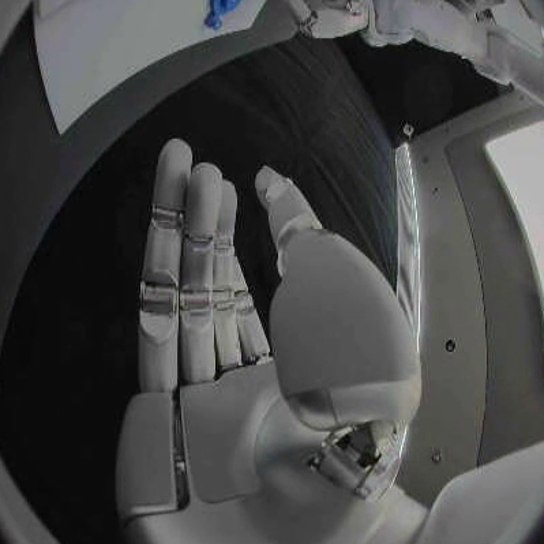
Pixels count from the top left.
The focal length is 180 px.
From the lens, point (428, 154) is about 76 in away.
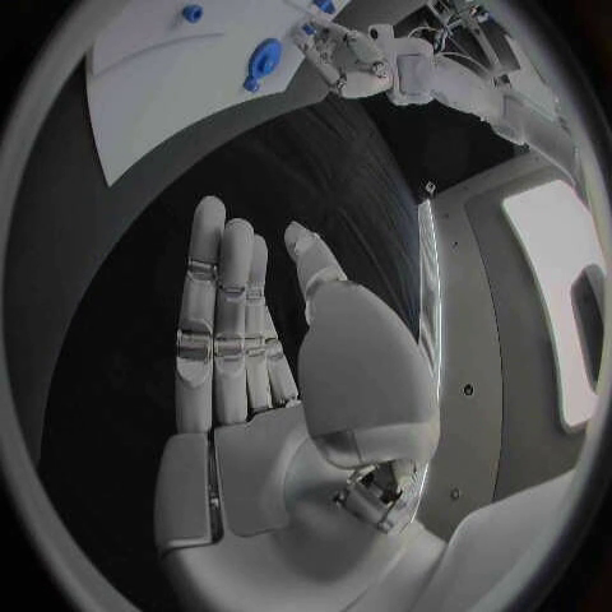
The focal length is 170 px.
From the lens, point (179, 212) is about 9 in away.
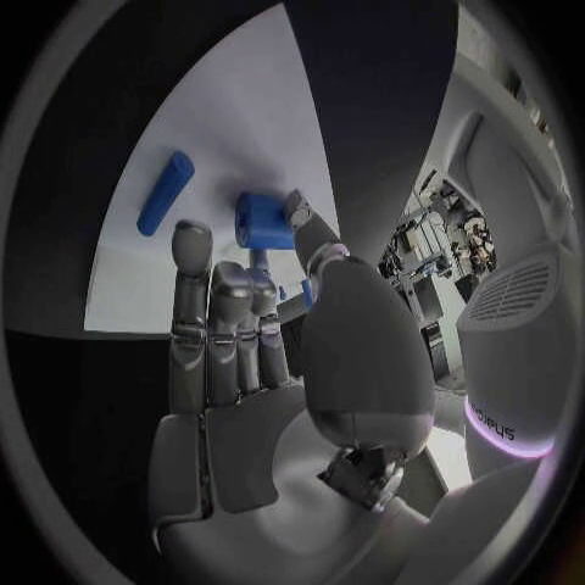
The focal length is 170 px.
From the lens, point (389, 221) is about 9 in away.
